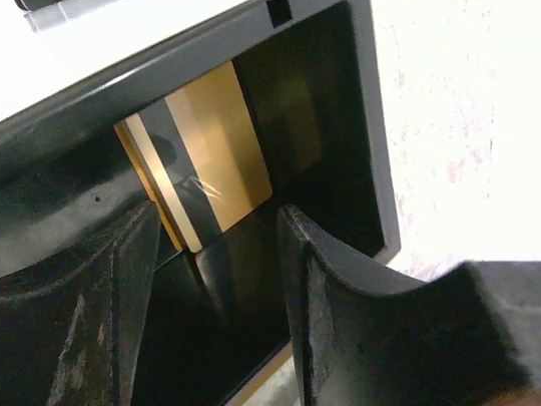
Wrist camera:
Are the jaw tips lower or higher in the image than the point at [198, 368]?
Higher
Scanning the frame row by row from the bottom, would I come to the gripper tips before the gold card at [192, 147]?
Yes
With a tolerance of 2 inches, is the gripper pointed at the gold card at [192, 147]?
Yes
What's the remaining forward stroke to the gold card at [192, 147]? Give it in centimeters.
3.6
